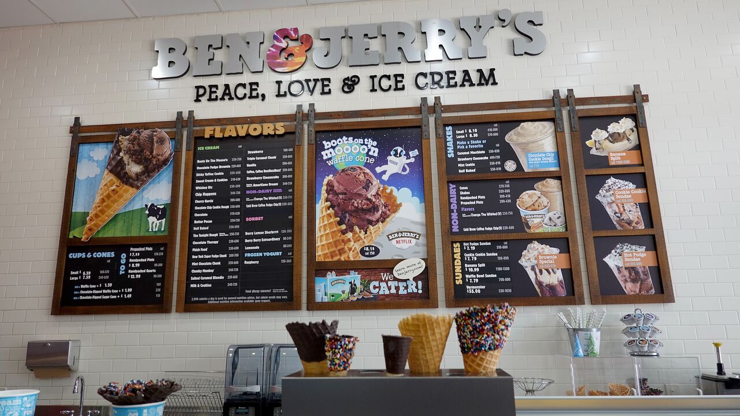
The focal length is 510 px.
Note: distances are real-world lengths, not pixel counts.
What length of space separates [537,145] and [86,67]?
405 centimetres

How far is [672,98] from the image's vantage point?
413 cm

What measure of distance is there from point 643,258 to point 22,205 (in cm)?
509

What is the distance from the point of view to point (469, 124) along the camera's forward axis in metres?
4.19

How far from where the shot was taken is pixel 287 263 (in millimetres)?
4027

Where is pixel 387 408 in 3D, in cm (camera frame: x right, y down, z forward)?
(5, 56, 142)

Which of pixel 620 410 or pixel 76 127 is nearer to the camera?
pixel 620 410

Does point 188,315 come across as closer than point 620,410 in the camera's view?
No

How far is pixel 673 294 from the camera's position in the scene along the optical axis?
376 cm

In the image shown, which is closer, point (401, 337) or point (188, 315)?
point (401, 337)

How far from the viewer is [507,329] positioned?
1.55m

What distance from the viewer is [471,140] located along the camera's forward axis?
415 cm

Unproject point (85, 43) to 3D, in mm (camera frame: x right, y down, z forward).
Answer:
(-2636, -1528, 4727)

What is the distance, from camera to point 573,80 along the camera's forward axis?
4230 millimetres

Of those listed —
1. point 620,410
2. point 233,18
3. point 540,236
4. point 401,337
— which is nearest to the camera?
point 401,337

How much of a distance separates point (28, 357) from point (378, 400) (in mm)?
3733

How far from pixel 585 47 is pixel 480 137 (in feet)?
3.96

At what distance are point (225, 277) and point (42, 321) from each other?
1.55m

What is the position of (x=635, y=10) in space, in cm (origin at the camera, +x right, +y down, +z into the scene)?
(225, -168, 433)

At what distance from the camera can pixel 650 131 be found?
408 cm

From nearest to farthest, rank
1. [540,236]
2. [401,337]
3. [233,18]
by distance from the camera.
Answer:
[401,337], [540,236], [233,18]

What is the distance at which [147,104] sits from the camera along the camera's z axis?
178 inches

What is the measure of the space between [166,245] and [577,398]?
128 inches
